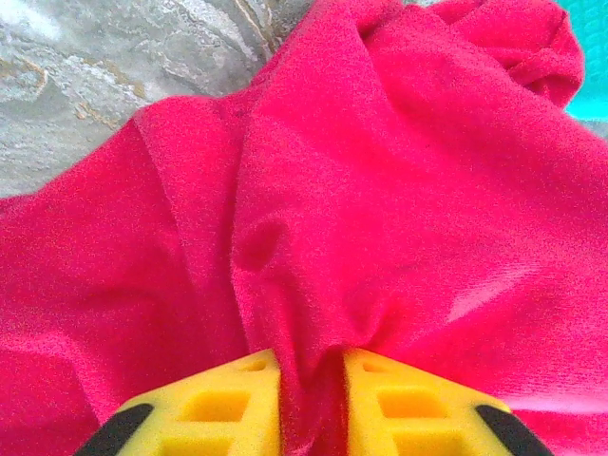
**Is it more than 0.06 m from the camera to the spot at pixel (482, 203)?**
yep

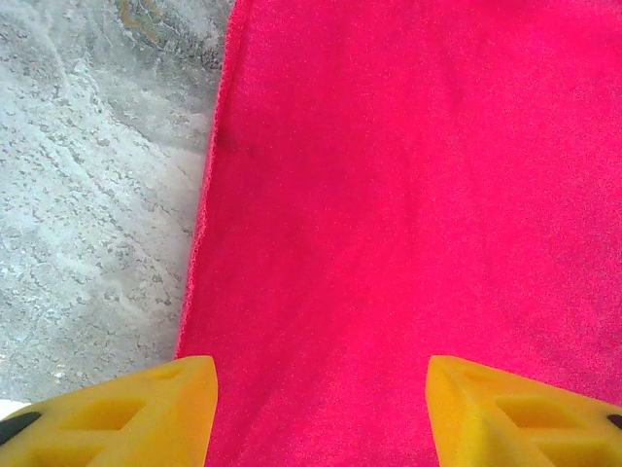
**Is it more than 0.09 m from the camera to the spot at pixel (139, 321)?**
yep

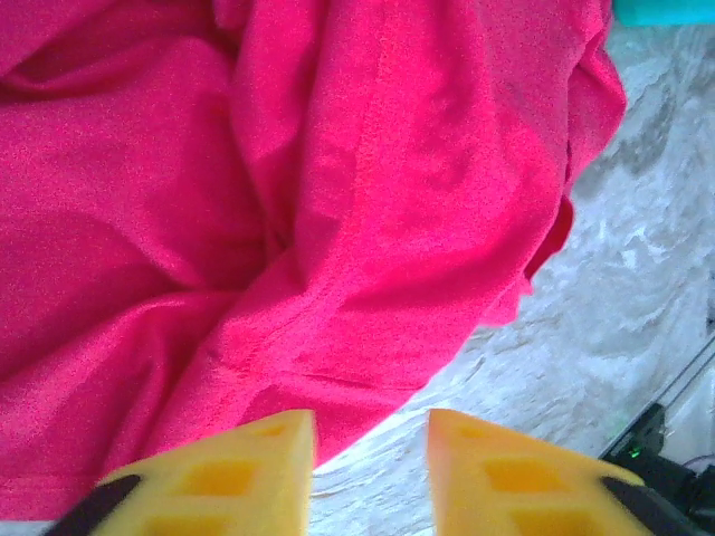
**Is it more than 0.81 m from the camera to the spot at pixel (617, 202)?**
nope

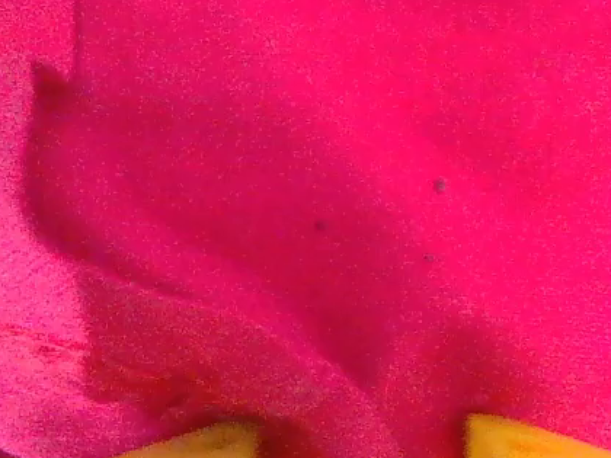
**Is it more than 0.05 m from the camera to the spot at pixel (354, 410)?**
yep

